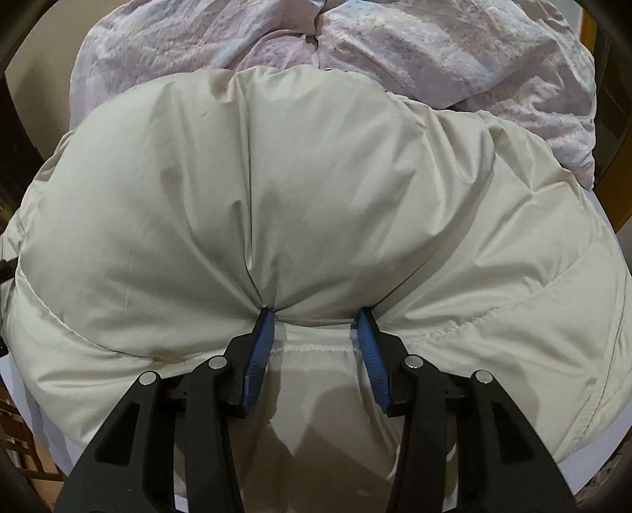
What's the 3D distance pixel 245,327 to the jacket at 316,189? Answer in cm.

The distance is about 7.5 centimeters.

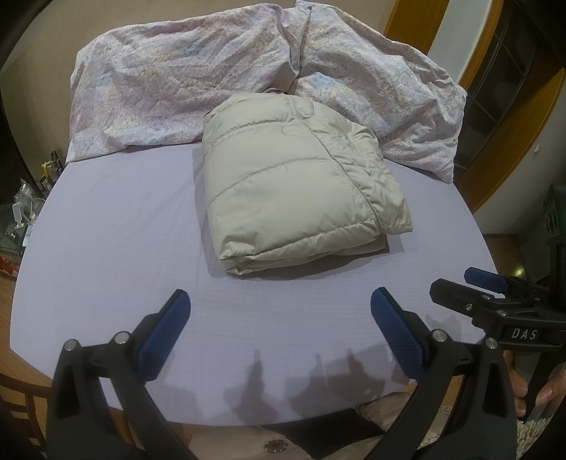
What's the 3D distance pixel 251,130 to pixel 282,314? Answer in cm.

The distance is about 25.2 centimeters.

